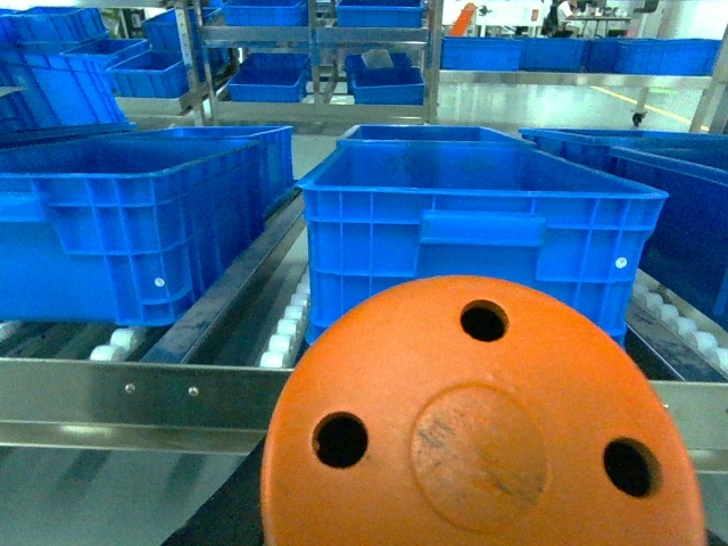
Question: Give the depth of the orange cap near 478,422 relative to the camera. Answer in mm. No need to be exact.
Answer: 67 mm

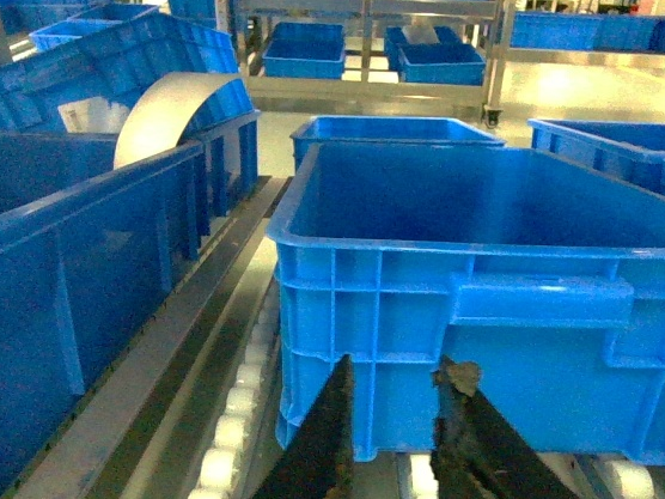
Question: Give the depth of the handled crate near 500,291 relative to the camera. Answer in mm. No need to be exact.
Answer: 262 mm

